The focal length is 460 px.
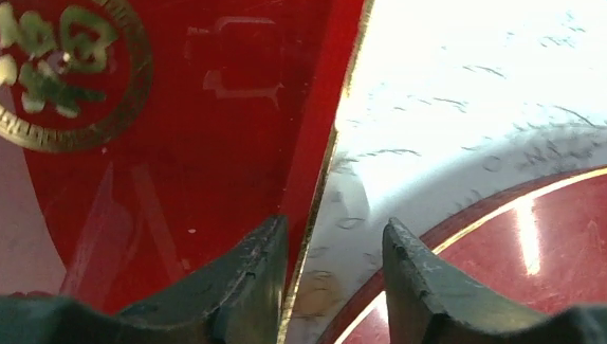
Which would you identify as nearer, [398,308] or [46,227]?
[398,308]

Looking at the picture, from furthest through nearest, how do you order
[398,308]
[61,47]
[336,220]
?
[336,220]
[61,47]
[398,308]

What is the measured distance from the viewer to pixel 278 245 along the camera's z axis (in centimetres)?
12.4

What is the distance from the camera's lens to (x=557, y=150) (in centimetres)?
16.9

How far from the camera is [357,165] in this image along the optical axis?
161 mm

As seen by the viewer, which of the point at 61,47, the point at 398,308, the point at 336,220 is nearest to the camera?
the point at 398,308

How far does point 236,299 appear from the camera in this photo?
3.16 inches

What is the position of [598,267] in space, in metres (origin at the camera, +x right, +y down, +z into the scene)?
(0.118, 0.038, 0.172)

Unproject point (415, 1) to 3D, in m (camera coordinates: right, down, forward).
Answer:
(0.038, -0.057, 0.149)

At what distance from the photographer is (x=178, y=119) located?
0.15m

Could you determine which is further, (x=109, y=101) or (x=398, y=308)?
(x=109, y=101)

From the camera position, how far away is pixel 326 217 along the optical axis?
0.16 metres

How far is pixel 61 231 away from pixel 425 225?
0.13m

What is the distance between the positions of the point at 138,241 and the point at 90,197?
0.02 metres

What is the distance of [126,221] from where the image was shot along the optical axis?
155mm

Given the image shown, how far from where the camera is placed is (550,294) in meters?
0.17

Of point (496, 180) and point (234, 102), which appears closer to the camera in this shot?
point (234, 102)

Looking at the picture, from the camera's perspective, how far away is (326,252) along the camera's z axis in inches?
6.58

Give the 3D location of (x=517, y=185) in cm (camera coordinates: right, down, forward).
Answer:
(8.3, 0.5, 16.9)

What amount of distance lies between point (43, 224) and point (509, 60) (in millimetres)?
168

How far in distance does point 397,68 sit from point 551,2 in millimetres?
62

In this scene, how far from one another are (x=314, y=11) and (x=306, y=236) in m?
0.07

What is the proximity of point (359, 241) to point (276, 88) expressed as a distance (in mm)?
64
